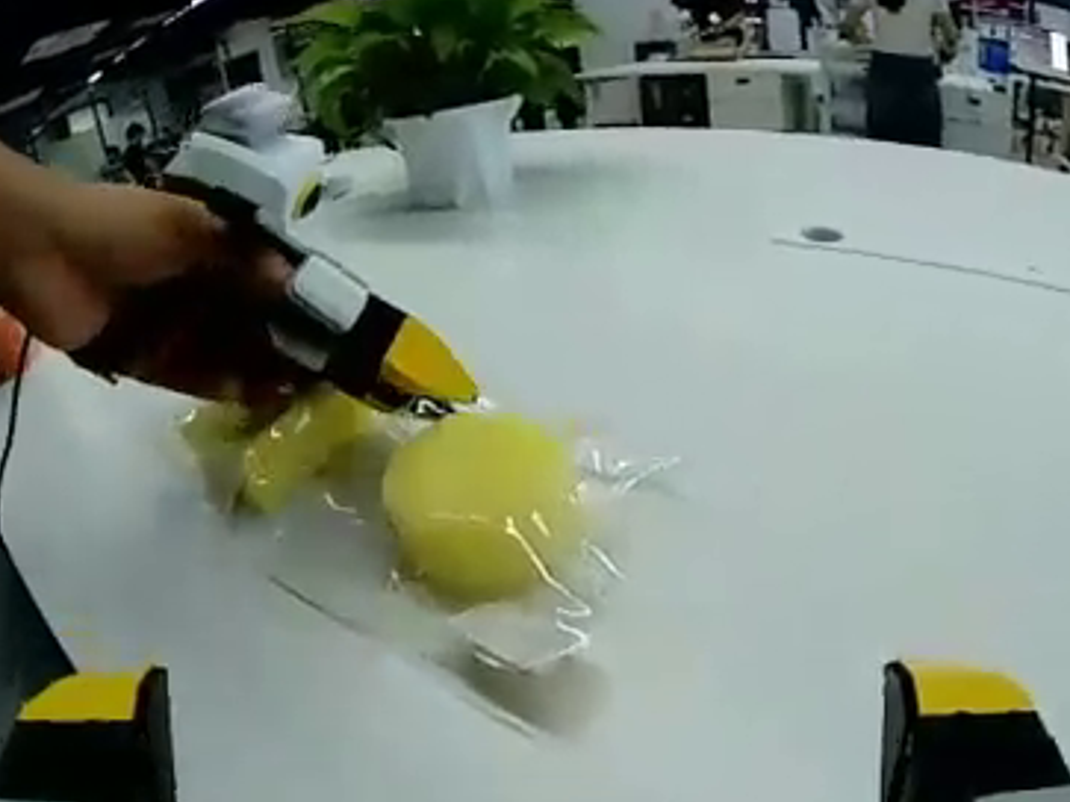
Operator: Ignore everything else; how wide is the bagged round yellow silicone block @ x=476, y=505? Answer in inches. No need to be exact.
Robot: 3 in
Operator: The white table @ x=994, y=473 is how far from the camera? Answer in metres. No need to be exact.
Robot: 0.24 m
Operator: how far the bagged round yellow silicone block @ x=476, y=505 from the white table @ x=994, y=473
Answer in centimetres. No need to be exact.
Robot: 25 cm
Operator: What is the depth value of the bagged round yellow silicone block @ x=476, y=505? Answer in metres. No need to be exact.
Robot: 0.23 m
